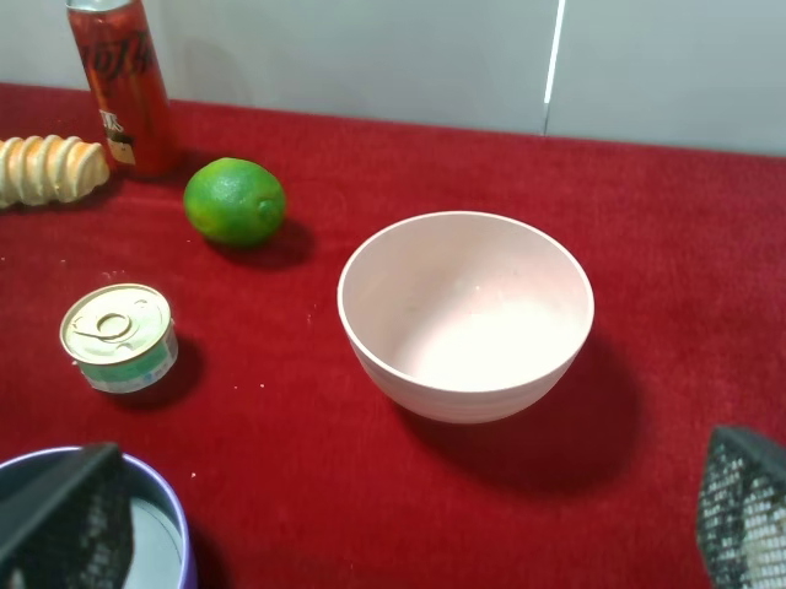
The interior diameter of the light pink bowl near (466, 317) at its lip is 14.1 cm.
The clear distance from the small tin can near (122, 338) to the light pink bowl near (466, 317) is 10.9 cm.
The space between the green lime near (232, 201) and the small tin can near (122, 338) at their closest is 7.1 cm.
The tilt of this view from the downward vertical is 45°.
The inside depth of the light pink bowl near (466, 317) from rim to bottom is 6.6 cm.
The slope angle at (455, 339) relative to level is 6°.
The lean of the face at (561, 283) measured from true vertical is 16°.
